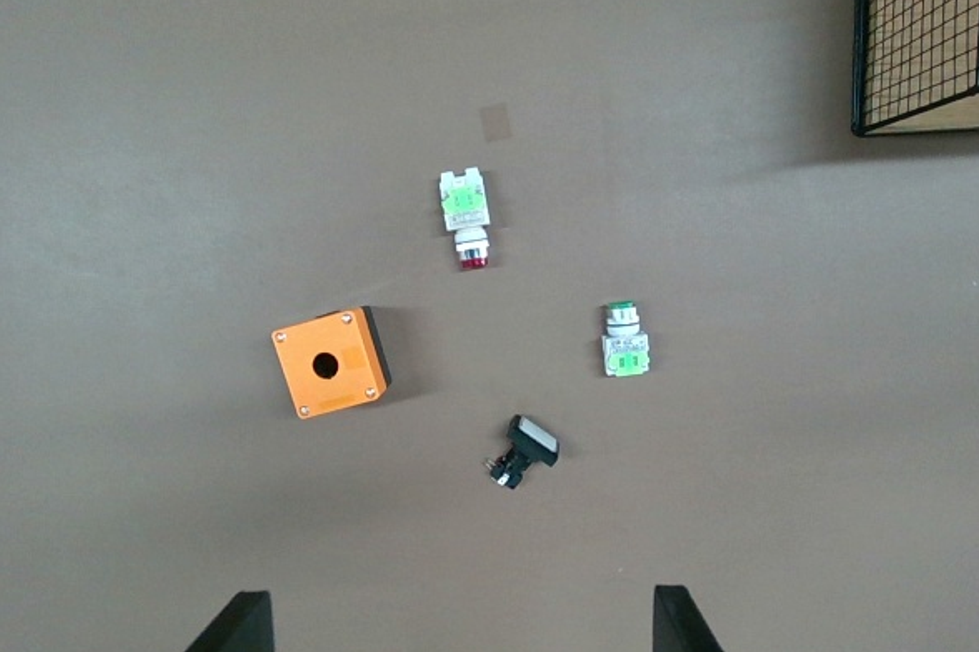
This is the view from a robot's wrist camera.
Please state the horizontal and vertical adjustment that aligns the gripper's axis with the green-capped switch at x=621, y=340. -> Right by 10.9 cm, up by 4.4 cm.
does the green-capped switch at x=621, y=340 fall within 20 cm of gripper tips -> No.
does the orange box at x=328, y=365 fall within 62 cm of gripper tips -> Yes.
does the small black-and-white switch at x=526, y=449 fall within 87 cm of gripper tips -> Yes.
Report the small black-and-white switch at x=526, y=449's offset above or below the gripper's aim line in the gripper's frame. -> Down by 5.4 cm.
